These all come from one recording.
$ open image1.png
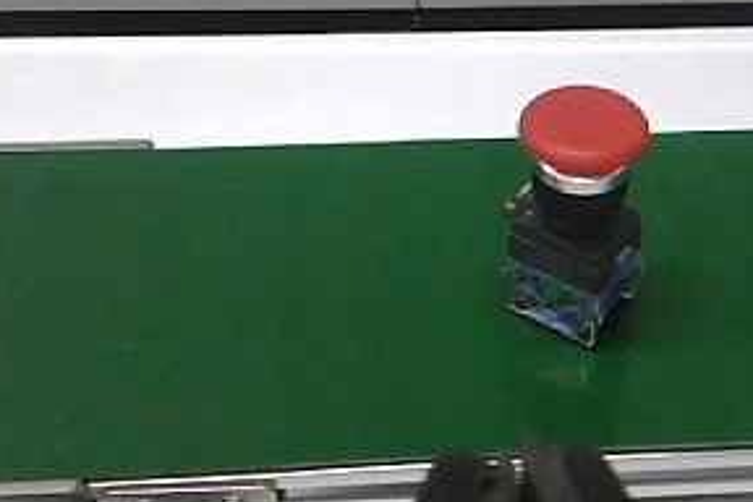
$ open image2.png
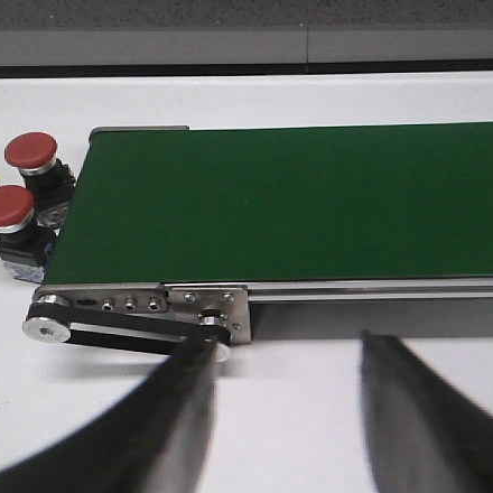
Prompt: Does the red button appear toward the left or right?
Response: Left.

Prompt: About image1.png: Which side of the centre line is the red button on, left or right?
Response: Right.

